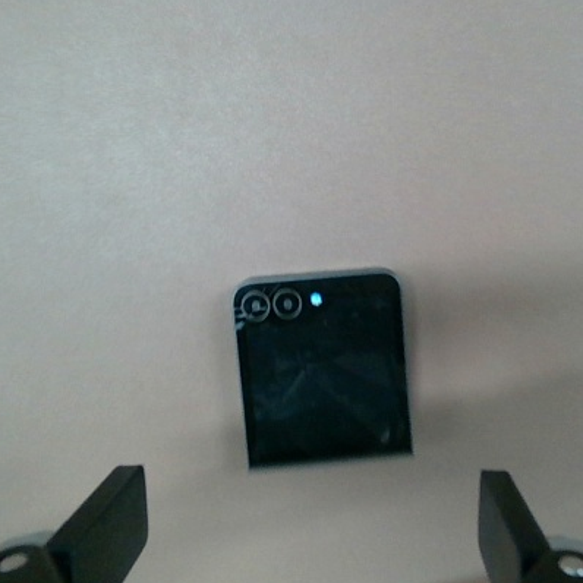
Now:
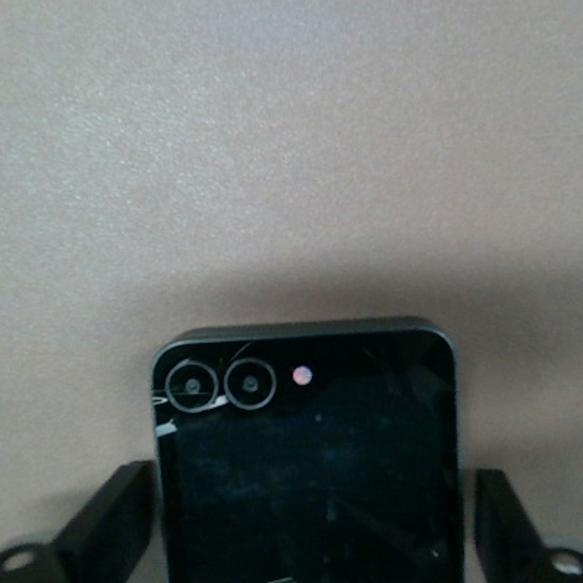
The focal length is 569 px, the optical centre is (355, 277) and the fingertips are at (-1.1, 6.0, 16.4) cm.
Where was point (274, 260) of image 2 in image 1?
[298, 237]
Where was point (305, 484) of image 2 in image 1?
[318, 359]
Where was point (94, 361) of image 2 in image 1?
[194, 297]
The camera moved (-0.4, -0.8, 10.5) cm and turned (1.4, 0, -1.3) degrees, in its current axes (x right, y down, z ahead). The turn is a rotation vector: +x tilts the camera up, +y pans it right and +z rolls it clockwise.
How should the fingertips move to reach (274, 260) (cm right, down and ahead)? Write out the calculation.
In image 1: (298, 237)
Lens distortion: small
Without the rotation = (298, 237) rotated by (-1.4, 0, 1.3) degrees = (299, 250)
Disparity in x = 299 - 274 = 25 px
Pixels from centre = 299 - 355 = -56 px
Depth = (focal length * move right - pixels from centre * move ahead) / disparity = (569 * (-0.4) - (-56) * 10.5) / 25 = (-227.6 - (-588)) / 25 = 360.4 / 25 = 14.4 cm
Right of the camera = (x - centre x) * depth / focal length = (274 - 355) * 14.4 / 569 = -2.0 cm
Down from the camera = (y - centre y) * depth / focal length = (260 - 277) * 14.4 / 569 = -0.4 cm
From the fingertips = (right, down, depth) - fingertips = (-2.0, -0.4, 14.4) - (-1.1, 6.0, 16.4) = (-0.9, -6.4, -2.0) cm
Between the fingers? no
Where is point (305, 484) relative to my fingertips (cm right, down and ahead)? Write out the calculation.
In image 1: (318, 359)
Lens distortion: small
Without the rotation = (318, 359) rotated by (-1.4, 0, 1.3) degrees = (316, 372)
Disparity in y = 372 - 484 = -112 px
Pixels from centre = 372 - 277 = 95 px
Depth = (focal length * move down - pixels from centre * move ahead) / disparity = (569 * (-0.8) - 95 * 10.5) / (-112) = (-455.2 - 997.5) / (-112) = -1452.7 / (-112) = 13.0 cm
Right of the camera = (x - centre x) * depth / focal length = (305 - 355) * 13.0 / 569 = -1.1 cm
Down from the camera = (y - centre y) * depth / focal length = (484 - 277) * 13.0 / 569 = 4.7 cm
From the fingertips = (right, down, depth) - fingertips = (-1.1, 4.7, 13.0) - (-1.1, 6.0, 16.4) = (0.0, -1.3, -3.4) cm
Between the fingers? maybe
